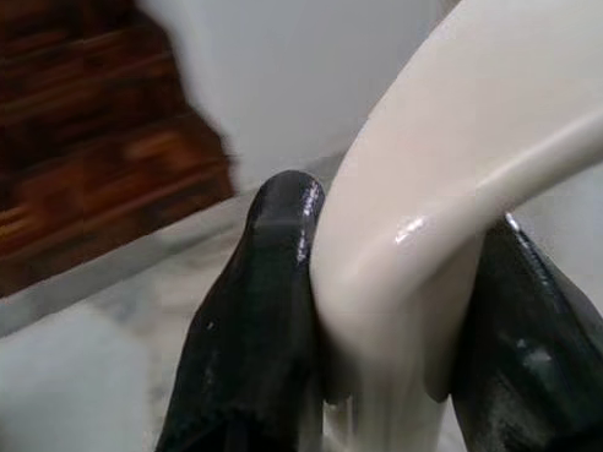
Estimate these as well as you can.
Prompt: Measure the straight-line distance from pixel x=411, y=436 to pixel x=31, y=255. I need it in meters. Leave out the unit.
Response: 1.00

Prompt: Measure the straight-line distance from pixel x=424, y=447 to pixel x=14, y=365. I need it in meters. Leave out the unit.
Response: 1.06

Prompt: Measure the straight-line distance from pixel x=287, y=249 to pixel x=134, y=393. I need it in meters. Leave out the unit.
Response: 0.93

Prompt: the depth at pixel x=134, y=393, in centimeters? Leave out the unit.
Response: 90

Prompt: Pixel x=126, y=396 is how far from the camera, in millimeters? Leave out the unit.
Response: 895

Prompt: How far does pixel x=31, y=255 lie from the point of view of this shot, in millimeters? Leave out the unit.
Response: 938

